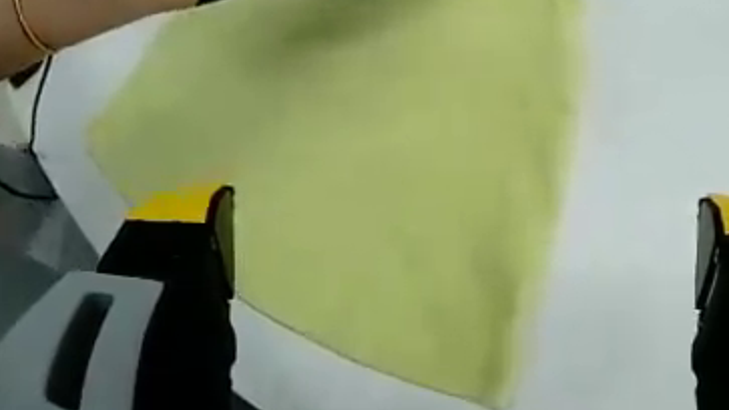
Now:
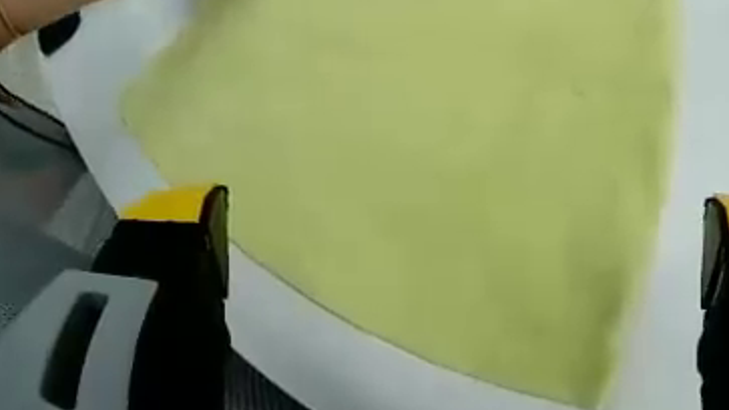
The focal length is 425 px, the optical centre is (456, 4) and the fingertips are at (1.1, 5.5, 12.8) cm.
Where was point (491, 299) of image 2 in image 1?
[401, 301]
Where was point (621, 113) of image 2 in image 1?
[519, 129]
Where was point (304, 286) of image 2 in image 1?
[244, 291]
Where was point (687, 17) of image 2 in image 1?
[591, 33]
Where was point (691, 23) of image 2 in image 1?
[595, 39]
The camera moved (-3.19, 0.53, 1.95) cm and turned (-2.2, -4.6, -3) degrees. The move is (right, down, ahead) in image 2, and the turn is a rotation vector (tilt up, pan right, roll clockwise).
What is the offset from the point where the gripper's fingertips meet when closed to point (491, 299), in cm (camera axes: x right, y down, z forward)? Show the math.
Same point in image 1: (401, 301)
Lens distortion: too large to triangulate
Depth by eye: about 13.7 cm
Right of the camera: about 1.4 cm
Down from the camera: about 11.5 cm
Offset = (right, down, depth) - fingertips = (1.4, 11.5, 13.7) - (1.1, 5.5, 12.8) = (0.3, 6.0, 0.9) cm
Between the fingers? no
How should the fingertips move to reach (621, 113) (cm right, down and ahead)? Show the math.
Same point in image 1: (519, 129)
Lens distortion: too large to triangulate
Depth by eye: about 18.2 cm
Right of the camera: about 7.6 cm
Down from the camera: about 5.1 cm
Offset = (right, down, depth) - fingertips = (7.6, 5.1, 18.2) - (1.1, 5.5, 12.8) = (6.5, -0.4, 5.4) cm
Between the fingers? no
